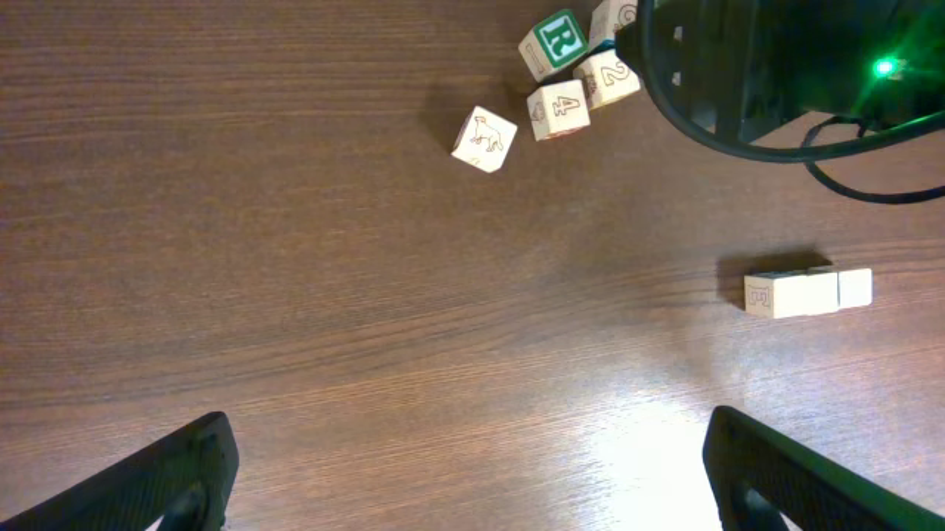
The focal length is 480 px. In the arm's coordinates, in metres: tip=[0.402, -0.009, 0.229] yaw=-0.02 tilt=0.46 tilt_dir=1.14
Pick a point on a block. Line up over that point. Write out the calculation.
Block: pixel (552, 46)
Spot straight below the gripper: (404, 301)
Gap right in the image ≈ 0.091 m
Gap up in the image ≈ 0.168 m
Image right, in the arm's axes = (cos(yaw), sin(yaw)) = (cos(-0.02), sin(-0.02)) = (1.000, -0.020)
Image up, in the arm's axes = (-sin(yaw), cos(yaw)) = (0.020, 1.000)
Move = gap right × image right + gap up × image up = 0.091 × (1.000, -0.020) + 0.168 × (0.020, 1.000) = (0.094, 0.166) m
Goal = tip + move = (0.402, -0.009) + (0.094, 0.166) = (0.496, 0.157) m
Length of the move = √(0.094² + 0.166²) = 0.191 m
Lined up before the move (within 0.02 m)? 0.191 ≥ 0.02, so no
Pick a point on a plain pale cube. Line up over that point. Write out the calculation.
Plain pale cube: pixel (488, 133)
Spot straight below the gripper: (404, 301)
Gap right in the image ≈ 0.049 m
Gap up in the image ≈ 0.110 m
Image right, in the arm's axes = (cos(yaw), sin(yaw)) = (cos(-0.02), sin(-0.02)) = (1.000, -0.020)
Image up, in the arm's axes = (-sin(yaw), cos(yaw)) = (0.020, 1.000)
Move = gap right × image right + gap up × image up = 0.049 × (1.000, -0.020) + 0.110 × (0.020, 1.000) = (0.051, 0.109) m
Goal = tip + move = (0.402, -0.009) + (0.051, 0.109) = (0.453, 0.100) m
Length of the move = √(0.051² + 0.109²) = 0.120 m
Lined up before the move (within 0.02 m)? 0.120 ≥ 0.02, so no
